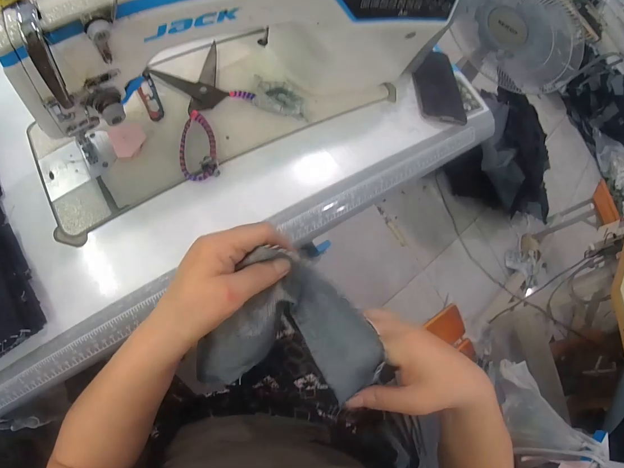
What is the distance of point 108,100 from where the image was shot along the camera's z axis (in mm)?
226

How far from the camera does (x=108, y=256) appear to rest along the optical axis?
0.296m

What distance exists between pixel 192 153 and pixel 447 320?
626 millimetres

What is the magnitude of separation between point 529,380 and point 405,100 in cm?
73.0

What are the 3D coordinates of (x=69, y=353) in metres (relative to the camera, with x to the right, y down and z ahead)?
(-0.236, 0.115, 0.264)

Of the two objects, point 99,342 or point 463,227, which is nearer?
point 99,342

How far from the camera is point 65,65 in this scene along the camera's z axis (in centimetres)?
17.3

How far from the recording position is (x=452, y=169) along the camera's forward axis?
1409mm

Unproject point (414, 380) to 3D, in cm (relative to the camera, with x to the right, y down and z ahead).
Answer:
(8.3, 10.8, 24.1)

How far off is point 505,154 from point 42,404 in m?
1.358

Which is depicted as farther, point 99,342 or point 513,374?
point 513,374

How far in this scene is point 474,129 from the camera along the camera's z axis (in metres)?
0.536

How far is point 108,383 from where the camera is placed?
0.747 ft

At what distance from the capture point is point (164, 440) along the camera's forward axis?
12.36 inches

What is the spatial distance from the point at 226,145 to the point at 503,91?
1.339 meters

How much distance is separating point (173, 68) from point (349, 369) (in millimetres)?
403

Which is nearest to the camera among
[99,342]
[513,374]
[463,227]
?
[99,342]

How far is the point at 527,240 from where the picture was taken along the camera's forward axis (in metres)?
1.410

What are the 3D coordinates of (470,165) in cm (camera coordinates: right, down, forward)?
(74.5, -32.7, 147.0)

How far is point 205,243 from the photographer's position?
24.2 centimetres

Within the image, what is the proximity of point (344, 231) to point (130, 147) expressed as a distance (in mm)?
955

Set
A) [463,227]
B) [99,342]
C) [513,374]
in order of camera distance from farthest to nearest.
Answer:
[463,227]
[513,374]
[99,342]
